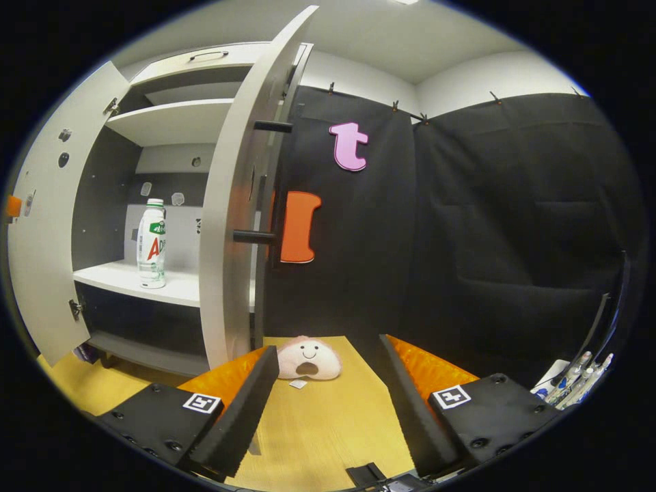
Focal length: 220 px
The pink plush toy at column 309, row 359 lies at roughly 56.9 cm from the camera.
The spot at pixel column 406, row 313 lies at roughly 104.7 cm from the camera.
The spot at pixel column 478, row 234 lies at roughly 76.8 cm from the camera.
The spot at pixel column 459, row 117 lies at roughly 80.1 cm from the camera.
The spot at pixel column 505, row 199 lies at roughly 64.6 cm from the camera.
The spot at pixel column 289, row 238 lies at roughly 86.0 cm from the camera.
